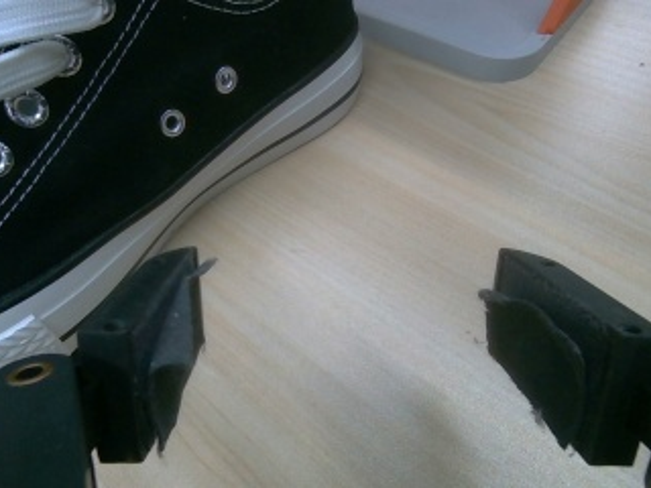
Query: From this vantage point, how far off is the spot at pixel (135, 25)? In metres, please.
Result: ~0.120 metres.
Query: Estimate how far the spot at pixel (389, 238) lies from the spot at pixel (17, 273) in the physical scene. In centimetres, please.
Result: ~12.1 centimetres.
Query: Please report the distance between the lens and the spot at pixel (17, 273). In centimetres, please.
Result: ~11.8 centimetres.
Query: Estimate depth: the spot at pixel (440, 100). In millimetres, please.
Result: ~208 millimetres.
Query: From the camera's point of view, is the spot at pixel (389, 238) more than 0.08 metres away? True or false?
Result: True.
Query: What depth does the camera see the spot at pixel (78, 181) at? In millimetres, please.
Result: ~123 millimetres.
